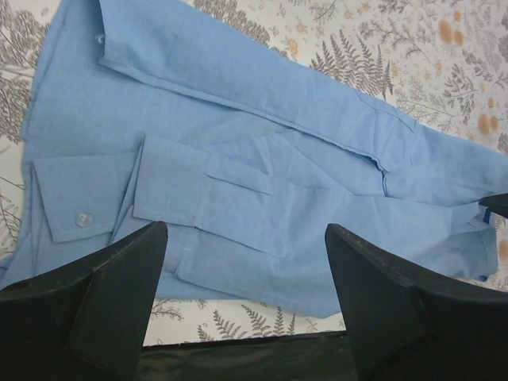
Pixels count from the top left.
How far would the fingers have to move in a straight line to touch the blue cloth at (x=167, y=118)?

16.4 centimeters away.

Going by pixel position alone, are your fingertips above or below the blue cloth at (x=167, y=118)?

In the 2D image, the fingertips are below the blue cloth at (x=167, y=118).

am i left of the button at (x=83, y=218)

No.

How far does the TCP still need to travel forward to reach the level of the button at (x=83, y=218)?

5.1 centimeters forward.

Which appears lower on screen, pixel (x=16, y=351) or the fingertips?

In the picture, pixel (x=16, y=351) appears lower than the fingertips.

